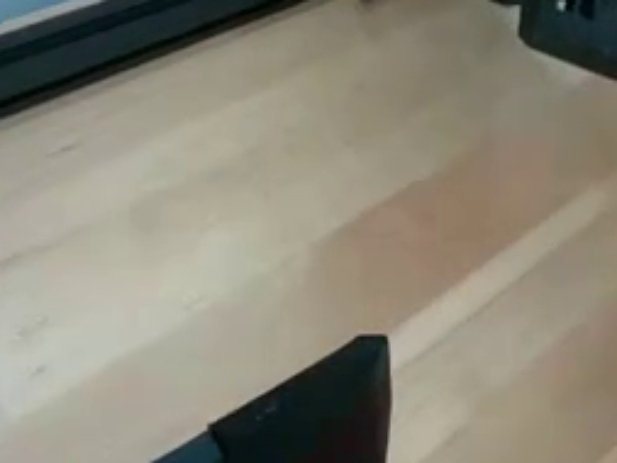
Measure how much further back the spot at (x=364, y=152) is relative to the spot at (x=571, y=10).
=> around 2.4in
Depth of the spot at (x=486, y=393) from the viewer?
=> around 12.3in
I'd like the distance from the camera to the spot at (x=23, y=374).
=> around 11.1in
depth from camera for the spot at (x=328, y=286)
=> around 12.5in
From this vantage point, how far off is the spot at (x=35, y=132)?
=> around 12.5in
How far away does the spot at (x=13, y=242) sit from the point where this was shot?
=> around 11.8in
